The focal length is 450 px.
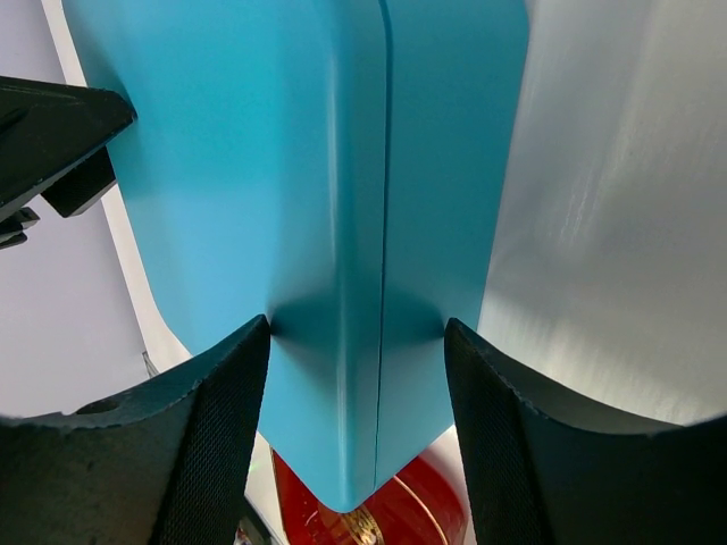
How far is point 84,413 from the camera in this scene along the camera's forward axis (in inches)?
2.68

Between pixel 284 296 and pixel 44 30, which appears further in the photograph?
pixel 44 30

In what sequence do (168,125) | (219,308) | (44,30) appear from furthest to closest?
(44,30), (219,308), (168,125)

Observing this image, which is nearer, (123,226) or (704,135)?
(704,135)

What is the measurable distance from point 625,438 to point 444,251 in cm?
8.4

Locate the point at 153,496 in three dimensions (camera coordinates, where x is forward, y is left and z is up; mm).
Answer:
(66, 31, -33)

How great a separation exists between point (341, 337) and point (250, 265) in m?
0.044

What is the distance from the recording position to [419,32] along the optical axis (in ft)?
0.293

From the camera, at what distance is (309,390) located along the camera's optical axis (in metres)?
0.135

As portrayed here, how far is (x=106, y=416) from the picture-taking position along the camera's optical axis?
0.065 meters

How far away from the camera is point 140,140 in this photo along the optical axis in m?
0.180

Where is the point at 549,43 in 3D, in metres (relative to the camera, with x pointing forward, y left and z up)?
(0.115, -0.048, 0.059)

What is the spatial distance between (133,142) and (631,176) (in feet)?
0.607

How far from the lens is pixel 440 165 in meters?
0.109

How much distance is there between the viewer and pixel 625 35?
0.102 meters

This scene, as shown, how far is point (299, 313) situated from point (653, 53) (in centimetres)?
10.6

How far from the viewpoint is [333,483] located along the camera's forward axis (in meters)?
0.147

